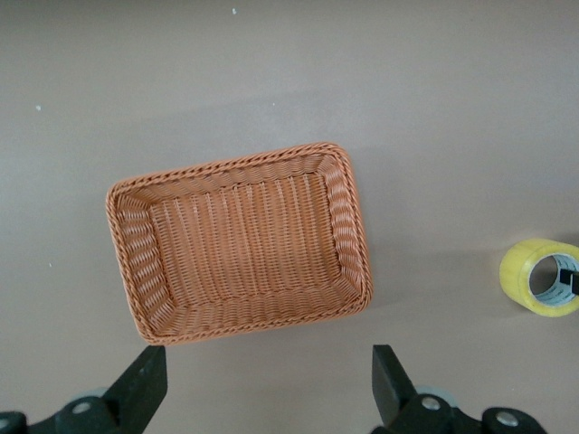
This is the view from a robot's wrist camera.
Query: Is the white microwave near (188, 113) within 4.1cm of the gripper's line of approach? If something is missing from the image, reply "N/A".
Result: N/A
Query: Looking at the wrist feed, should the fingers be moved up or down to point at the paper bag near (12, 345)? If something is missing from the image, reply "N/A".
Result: N/A
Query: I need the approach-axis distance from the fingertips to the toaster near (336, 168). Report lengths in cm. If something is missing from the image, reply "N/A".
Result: N/A
